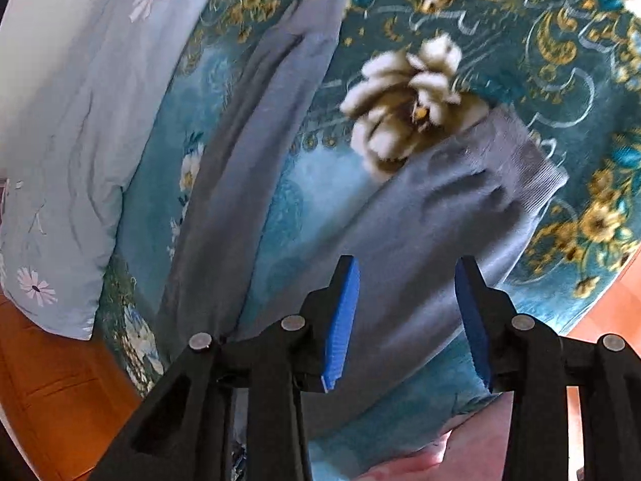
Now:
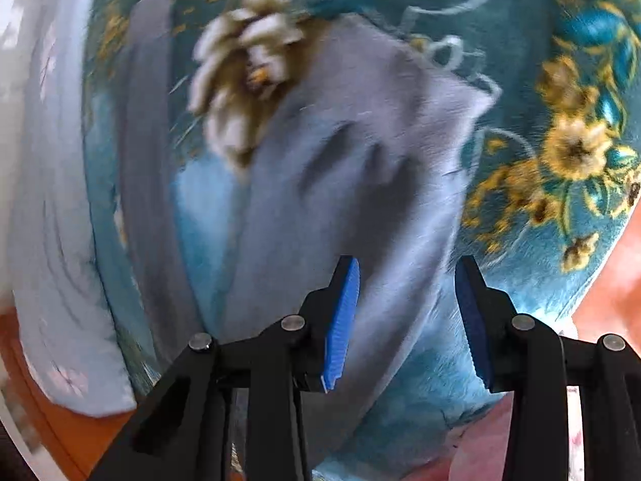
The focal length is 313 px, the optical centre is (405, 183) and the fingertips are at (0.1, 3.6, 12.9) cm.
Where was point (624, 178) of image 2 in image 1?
[621, 248]
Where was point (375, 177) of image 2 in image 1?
[491, 207]
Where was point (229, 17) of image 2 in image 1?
[406, 59]
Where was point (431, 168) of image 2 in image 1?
[528, 211]
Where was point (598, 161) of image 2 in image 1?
[609, 233]
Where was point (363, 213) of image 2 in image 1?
[470, 227]
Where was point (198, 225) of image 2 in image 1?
[303, 199]
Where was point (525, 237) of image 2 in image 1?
[558, 267]
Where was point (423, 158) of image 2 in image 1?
[525, 204]
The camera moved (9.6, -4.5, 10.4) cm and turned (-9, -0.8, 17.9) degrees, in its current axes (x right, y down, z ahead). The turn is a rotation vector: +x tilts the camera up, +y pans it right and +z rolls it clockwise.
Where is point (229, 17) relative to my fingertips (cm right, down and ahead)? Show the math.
Match in image 1: (406, 59)
Lens distortion: too large to triangulate
Depth by eye ≈ 20.0 cm
Right of the camera ≈ -14.4 cm
Down from the camera ≈ -13.7 cm
From the fingertips = (right, down, depth) - fingertips = (-14.4, -13.7, 20.0) - (0.1, 3.6, 12.9) = (-14.5, -17.3, 7.1) cm
If I closed now, would that point be between the fingertips? no
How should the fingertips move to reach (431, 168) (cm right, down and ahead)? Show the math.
Match in image 1: (528, 211)
Lens distortion: too large to triangulate
Depth by eye ≈ 18.5 cm
Right of the camera = (x - centre x) * depth / focal length = (431 - 405) * 18.5 / 313 = 1.5 cm
Down from the camera = (y - centre y) * depth / focal length = (168 - 183) * 18.5 / 313 = -0.9 cm
From the fingertips = (right, down, depth) - fingertips = (1.5, -0.9, 18.5) - (0.1, 3.6, 12.9) = (1.4, -4.5, 5.6) cm
If I closed now, would that point be between the fingertips? no
